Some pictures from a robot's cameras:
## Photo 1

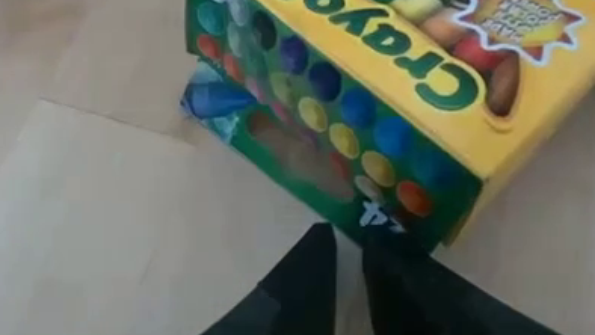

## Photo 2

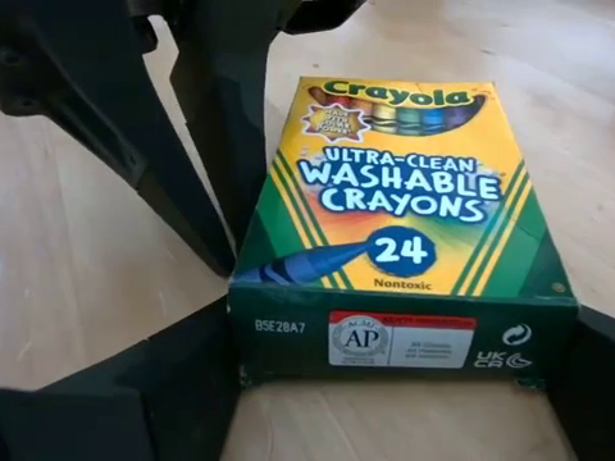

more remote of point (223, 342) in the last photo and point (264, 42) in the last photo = point (264, 42) in the last photo
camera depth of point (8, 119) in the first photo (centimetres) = 13
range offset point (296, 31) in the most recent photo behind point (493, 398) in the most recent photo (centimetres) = 9
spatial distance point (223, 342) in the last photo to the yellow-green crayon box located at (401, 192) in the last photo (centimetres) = 5
